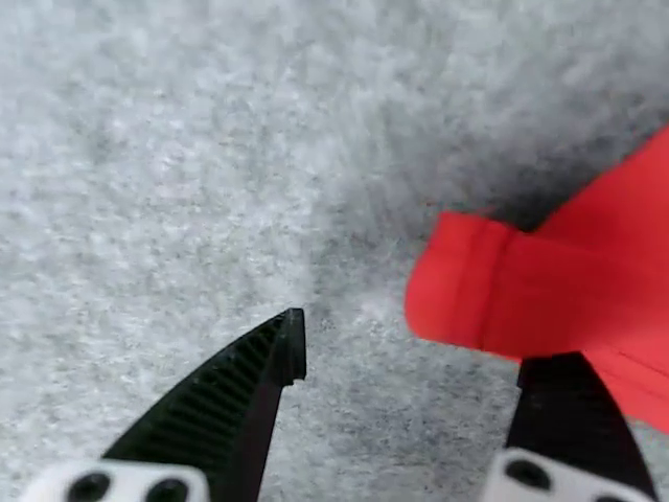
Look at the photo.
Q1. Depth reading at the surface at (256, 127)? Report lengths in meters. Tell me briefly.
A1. 0.11 m, roughly.

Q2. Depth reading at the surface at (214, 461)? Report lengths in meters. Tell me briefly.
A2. 0.08 m, roughly.

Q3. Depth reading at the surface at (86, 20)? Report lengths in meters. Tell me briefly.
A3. 0.10 m, roughly.

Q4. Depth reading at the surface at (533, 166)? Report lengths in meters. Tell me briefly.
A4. 0.11 m, roughly.

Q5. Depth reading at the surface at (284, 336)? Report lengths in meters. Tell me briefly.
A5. 0.12 m, roughly.

